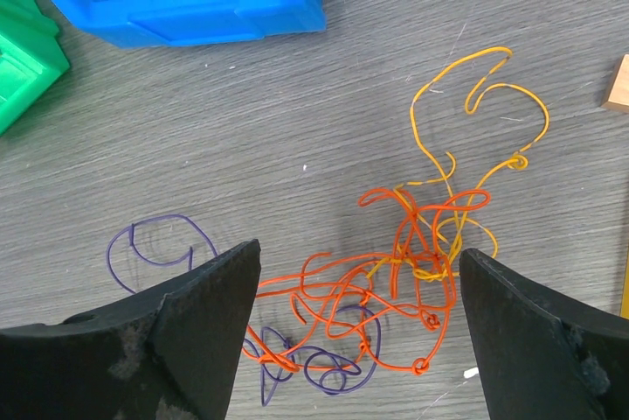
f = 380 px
Query: How long is a straight line from the fingertips to the blue bin at <133, 22>?
(A) 26.1 inches (B) 14.3 inches (C) 47.7 inches (D) 7.8 inches
Result: D
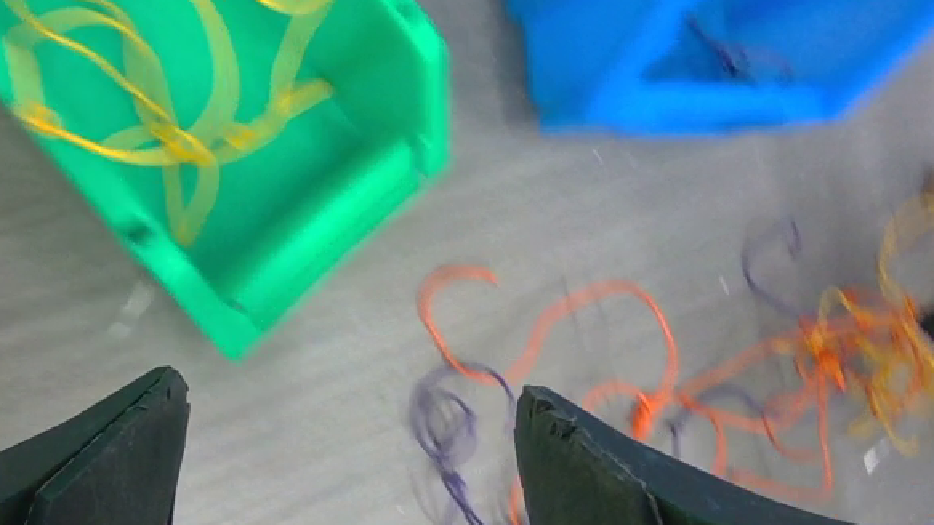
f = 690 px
Query: How long is a straight line from the fingertips to the blue bin at <710, 29>?
(A) 13.1 inches (B) 21.2 inches (C) 34.2 inches
Result: A
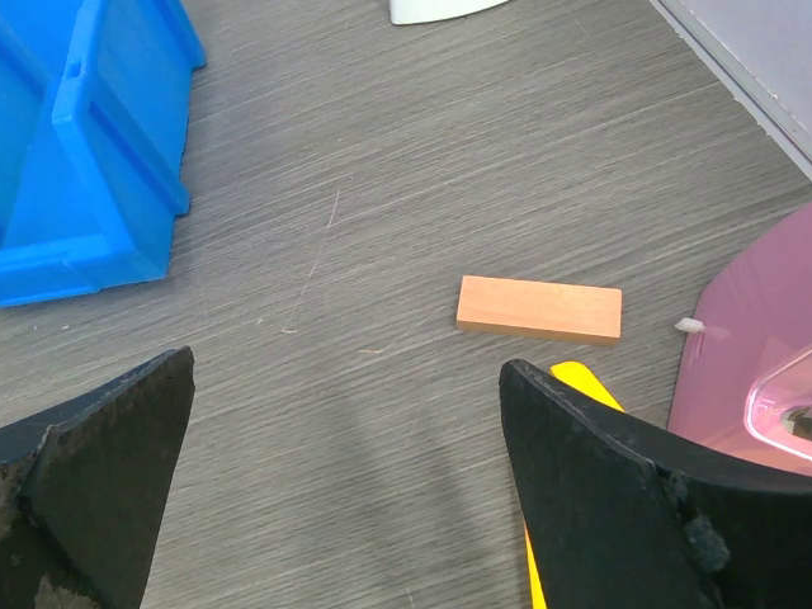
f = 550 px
Query: How long is a straight line from the fingertips to the blue bin at <1, 197>?
(A) 9.3 inches (B) 13.5 inches
Result: B
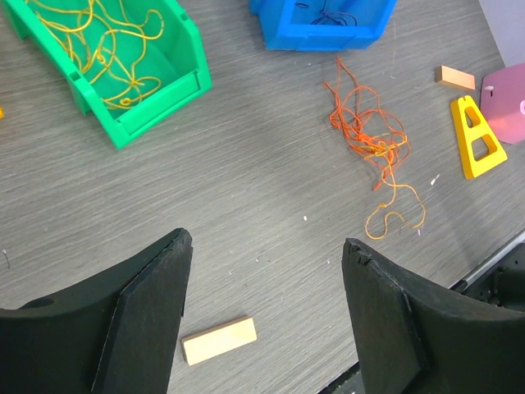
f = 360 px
Query: How long is a straight line from the fingertips to the blue bin at <295, 28>?
(A) 6.0 inches (B) 13.1 inches (C) 2.8 inches
Result: B
